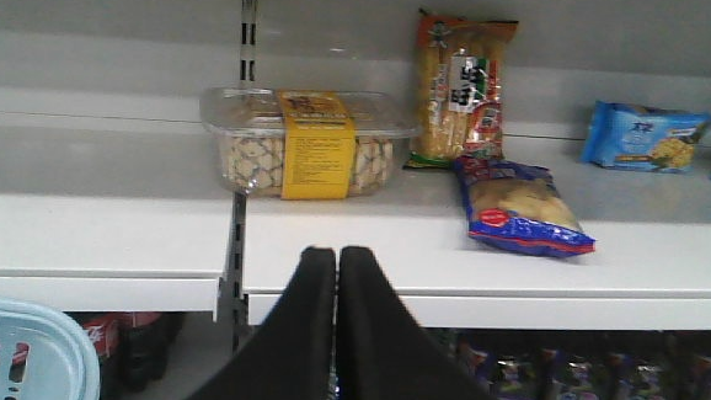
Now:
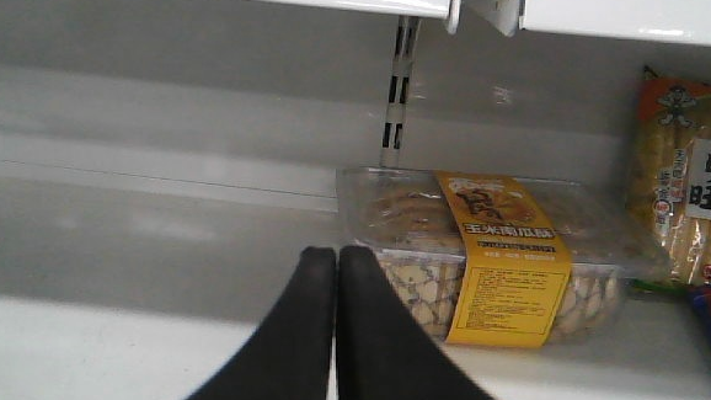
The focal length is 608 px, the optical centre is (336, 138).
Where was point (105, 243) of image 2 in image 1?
[19, 160]
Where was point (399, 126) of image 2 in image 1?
[251, 62]
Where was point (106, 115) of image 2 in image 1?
[11, 64]
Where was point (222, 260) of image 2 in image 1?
[116, 165]
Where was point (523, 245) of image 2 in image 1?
[324, 122]
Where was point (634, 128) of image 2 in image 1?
[418, 54]
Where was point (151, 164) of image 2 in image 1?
[52, 104]
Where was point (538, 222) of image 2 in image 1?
[338, 110]
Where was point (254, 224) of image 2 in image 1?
[141, 144]
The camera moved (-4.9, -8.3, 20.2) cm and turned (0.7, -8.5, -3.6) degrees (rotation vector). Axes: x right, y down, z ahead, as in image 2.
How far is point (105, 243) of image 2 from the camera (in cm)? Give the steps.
In image 1: (19, 160)
Lens distortion: small
Corrected for the turn = (19, 160) rotated by (-0.7, 8.5, 3.6) degrees = (125, 150)
Parallax in y = 150 - 243 = -93 px
Pixels from centre = 150 - 138 = 12 px
Depth = (focal length * move down - pixels from centre * move ahead) / parallax = (608 * (-8.3) - 12 * 20.2) / (-93) = (-5046.4 - 242.4) / (-93) = -5288.8 / (-93) = 56.9 cm
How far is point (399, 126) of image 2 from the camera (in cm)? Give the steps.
In image 1: (251, 62)
Lens distortion: small
Corrected for the turn = (251, 62) rotated by (-0.7, 8.5, 3.6) degrees = (346, 68)
Parallax in y = 68 - 126 = -58 px
Pixels from centre = 68 - 138 = -70 px
Depth = (focal length * move down - pixels from centre * move ahead) / parallax = (608 * (-8.3) - (-70) * 20.2) / (-58) = (-5046.4 - (-1414)) / (-58) = -3632.4 / (-58) = 62.6 cm
